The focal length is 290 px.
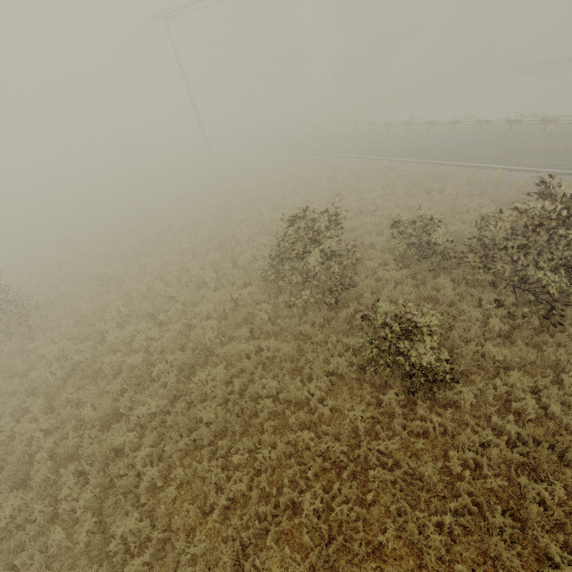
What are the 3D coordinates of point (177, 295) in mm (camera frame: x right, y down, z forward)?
(-4527, 391, 11922)

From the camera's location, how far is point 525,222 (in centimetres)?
699

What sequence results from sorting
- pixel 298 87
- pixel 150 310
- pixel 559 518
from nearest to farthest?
1. pixel 559 518
2. pixel 150 310
3. pixel 298 87

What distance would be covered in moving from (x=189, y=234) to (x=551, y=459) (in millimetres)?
16792

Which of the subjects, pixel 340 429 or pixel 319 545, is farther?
pixel 340 429

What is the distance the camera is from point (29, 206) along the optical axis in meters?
29.3

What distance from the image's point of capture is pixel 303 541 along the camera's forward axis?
5.25 meters

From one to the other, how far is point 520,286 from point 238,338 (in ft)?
29.0

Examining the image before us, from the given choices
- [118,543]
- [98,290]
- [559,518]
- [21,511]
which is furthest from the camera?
[98,290]

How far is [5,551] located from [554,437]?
11.1 m

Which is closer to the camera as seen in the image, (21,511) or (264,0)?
(21,511)

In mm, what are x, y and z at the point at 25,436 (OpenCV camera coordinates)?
(-7287, 4213, 8000)

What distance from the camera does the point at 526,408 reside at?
6.29 meters

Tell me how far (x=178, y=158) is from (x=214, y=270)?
1191 inches

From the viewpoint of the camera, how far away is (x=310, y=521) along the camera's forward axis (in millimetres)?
5469

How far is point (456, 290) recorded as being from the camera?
9.34m

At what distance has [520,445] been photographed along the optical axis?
573 cm

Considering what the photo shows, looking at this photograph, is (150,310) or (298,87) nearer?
(150,310)

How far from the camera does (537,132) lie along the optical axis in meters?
19.4
